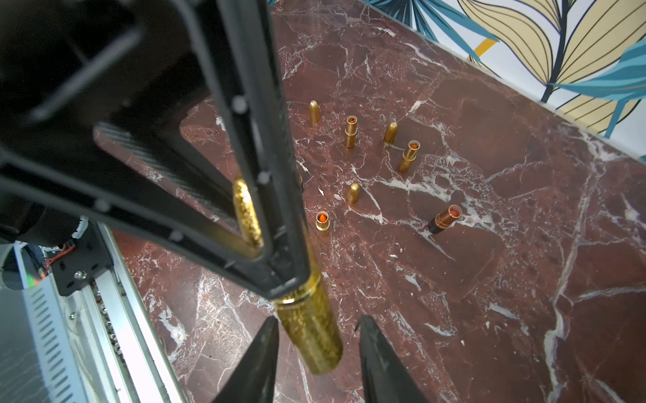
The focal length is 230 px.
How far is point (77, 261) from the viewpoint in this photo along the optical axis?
342 millimetres

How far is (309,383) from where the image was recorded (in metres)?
0.28

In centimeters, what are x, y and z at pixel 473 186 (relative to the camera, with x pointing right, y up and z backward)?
(25.1, 1.8, -36.4)

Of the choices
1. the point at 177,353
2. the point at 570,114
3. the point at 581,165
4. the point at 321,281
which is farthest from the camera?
the point at 570,114

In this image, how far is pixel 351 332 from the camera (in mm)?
295

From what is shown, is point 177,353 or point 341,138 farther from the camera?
point 341,138

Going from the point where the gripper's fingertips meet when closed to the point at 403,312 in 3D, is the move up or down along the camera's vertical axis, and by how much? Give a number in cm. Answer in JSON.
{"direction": "down", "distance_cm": 9.0}

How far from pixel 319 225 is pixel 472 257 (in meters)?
0.22

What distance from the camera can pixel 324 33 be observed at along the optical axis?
53.8cm

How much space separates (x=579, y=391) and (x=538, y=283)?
0.359 ft

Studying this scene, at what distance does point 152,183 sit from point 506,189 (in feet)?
1.49

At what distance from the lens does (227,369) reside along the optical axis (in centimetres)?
28.7

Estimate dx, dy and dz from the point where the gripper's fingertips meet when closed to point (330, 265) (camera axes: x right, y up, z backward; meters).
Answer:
(0.019, -0.039, -0.234)

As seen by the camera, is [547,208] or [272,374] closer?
[272,374]

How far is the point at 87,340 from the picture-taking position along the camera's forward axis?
306 mm

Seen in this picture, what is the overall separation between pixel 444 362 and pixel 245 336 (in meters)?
0.25

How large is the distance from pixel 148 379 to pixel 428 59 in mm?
697

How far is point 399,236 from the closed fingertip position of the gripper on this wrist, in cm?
27.4

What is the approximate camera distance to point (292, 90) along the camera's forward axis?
0.47 m

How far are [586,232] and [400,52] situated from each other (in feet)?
1.43

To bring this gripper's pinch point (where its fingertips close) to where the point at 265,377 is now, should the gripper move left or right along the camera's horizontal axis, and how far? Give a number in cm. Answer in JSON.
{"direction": "left", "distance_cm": 1.7}

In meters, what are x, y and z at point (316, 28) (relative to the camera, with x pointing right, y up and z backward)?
(-0.001, 0.383, -0.545)

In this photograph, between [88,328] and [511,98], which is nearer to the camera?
[88,328]

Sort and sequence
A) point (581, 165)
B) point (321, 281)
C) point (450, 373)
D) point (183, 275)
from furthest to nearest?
point (581, 165) > point (183, 275) > point (450, 373) > point (321, 281)

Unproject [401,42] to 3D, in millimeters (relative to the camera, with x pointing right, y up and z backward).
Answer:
(189, 326, -507)

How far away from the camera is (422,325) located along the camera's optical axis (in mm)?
294

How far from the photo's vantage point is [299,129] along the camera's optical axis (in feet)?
1.41
